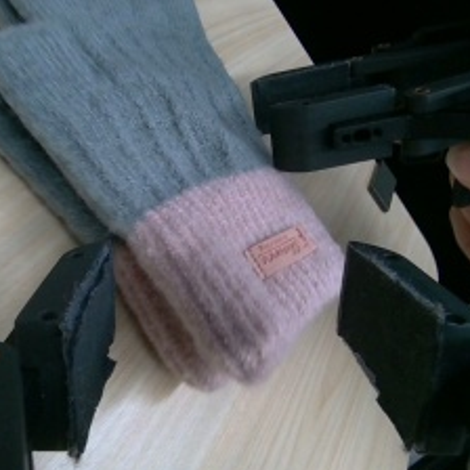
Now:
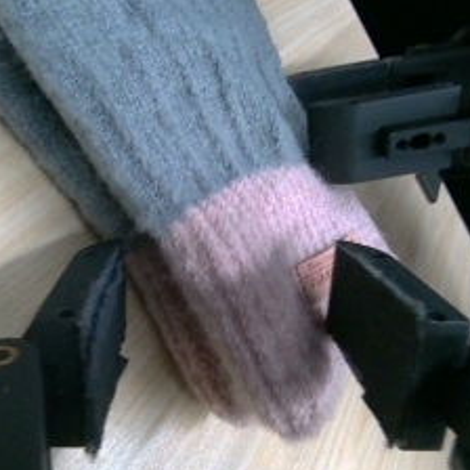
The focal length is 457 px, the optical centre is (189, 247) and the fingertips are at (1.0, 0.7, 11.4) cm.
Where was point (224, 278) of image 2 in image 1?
[177, 259]
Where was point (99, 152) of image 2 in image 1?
[77, 176]
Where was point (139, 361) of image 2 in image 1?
[120, 345]
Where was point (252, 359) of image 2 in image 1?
[205, 319]
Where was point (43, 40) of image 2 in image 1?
[30, 99]
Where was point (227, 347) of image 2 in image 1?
[186, 312]
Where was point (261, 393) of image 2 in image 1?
[215, 345]
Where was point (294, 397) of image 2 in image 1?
[242, 346]
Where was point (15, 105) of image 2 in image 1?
[14, 147]
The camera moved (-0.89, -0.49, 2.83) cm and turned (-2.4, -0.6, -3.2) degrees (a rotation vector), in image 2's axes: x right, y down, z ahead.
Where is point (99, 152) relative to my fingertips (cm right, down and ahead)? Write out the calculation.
In image 1: (77, 176)
Lens distortion: small, but the shift is too small to rely on once the turn is undone
Depth by eye ~ 10.1 cm
Right of the camera = (x - centre x) * depth / focal length = (99 - 189) * 10.1 / 457 = -2.0 cm
Down from the camera = (y - centre y) * depth / focal length = (152 - 247) * 10.1 / 457 = -2.1 cm
Offset = (right, down, depth) - fingertips = (-2.0, -2.1, 10.1) - (1.0, 0.7, 11.4) = (-3.0, -2.8, -1.3) cm
Between the fingers? no
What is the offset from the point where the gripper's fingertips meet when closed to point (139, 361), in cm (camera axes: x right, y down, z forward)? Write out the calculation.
In image 1: (120, 345)
Lens distortion: small
Corrected for the turn = (120, 345) rotated by (2.4, 0.6, 3.2) degrees = (121, 321)
Disparity in y = 321 - 361 = -40 px
Pixels from centre = 321 - 247 = 74 px
Depth = (focal length * move down - pixels from centre * move ahead) / disparity = (457 * (-0.49) - 74 * 2.83) / (-40) = (-223.93 - 209.42) / (-40) = -433.35 / (-40) = 10.8 cm
Right of the camera = (x - centre x) * depth / focal length = (139 - 189) * 10.8 / 457 = -1.2 cm
Down from the camera = (y - centre y) * depth / focal length = (361 - 247) * 10.8 / 457 = 2.7 cm
Offset = (right, down, depth) - fingertips = (-1.2, 2.7, 10.8) - (1.0, 0.7, 11.4) = (-2.2, 2.0, -0.6) cm
Between the fingers? maybe
